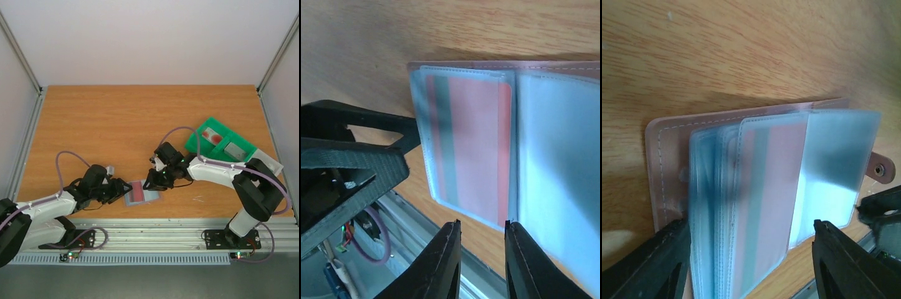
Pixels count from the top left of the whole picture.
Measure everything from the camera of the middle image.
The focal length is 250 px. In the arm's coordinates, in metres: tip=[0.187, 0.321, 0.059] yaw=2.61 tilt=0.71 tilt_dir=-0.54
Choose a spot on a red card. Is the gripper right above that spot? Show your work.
Red card: at (470, 143)
Going straight down, the gripper lands at: (536, 188)
Error right in the image ≈ -0.038 m
Error up in the image ≈ 0.016 m
Image right, in the arm's axes = (cos(yaw), sin(yaw)) = (cos(2.61), sin(2.61)) = (-0.862, 0.507)
Image up, in the arm's axes = (-sin(yaw), cos(yaw)) = (-0.507, -0.862)
Move = error right × image right + error up × image up = -0.038 × (-0.862, 0.507) + 0.016 × (-0.507, -0.862) = (0.025, -0.033) m
Goal = tip + move = (0.187, 0.321) + (0.025, -0.033) = (0.212, 0.288) m
Distance to move = √(0.025² + (-0.033)²) = 0.041 m
Lined up (within 0.02 m)? 0.041 ≥ 0.02, so no
